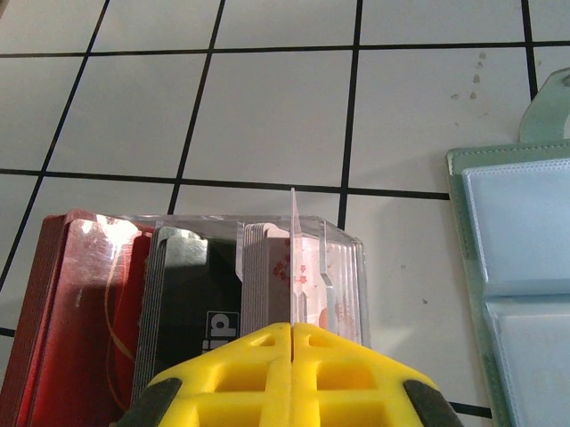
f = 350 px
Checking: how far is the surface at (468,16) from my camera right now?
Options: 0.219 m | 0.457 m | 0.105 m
0.219 m
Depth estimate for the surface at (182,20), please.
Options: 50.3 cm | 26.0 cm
26.0 cm
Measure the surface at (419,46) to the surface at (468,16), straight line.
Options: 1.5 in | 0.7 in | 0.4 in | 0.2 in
1.5 in
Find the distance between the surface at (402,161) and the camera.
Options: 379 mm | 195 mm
195 mm
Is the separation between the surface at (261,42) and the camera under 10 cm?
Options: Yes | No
No
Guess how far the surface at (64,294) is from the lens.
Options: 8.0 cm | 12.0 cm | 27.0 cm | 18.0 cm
12.0 cm
